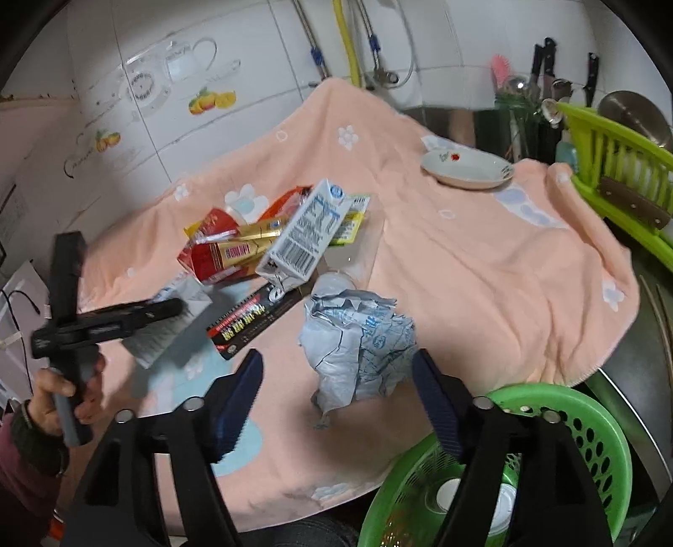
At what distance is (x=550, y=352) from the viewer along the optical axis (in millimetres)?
174

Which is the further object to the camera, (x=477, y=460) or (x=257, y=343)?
(x=257, y=343)

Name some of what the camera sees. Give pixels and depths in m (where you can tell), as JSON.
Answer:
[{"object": "crumpled silver-blue wrapper", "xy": [357, 336], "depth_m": 0.167}, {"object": "green basket", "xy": [617, 459]}, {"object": "green dish rack", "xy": [622, 168]}, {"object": "black packet", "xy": [252, 319], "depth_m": 0.258}, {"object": "white dish", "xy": [467, 168], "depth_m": 0.427}, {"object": "knife holder", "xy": [547, 142]}]

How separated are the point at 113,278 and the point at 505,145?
95.0 cm

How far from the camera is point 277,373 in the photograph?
22.4 centimetres

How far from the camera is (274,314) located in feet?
0.879

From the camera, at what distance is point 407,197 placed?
376mm

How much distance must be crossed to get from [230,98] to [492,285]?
21.83 inches

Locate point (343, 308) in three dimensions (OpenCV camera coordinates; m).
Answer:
(0.006, 0.015, 0.178)

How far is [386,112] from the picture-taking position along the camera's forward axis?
0.421m

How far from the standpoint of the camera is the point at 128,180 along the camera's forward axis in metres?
0.387

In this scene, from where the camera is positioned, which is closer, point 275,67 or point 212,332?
point 212,332

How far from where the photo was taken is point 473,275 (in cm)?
23.4

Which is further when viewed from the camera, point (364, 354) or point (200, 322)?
point (200, 322)

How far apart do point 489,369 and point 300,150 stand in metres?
0.476

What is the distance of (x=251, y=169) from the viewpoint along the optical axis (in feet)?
1.537

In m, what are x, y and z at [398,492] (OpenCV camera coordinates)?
(0.051, 0.166, 0.155)

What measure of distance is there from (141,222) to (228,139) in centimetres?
25.7
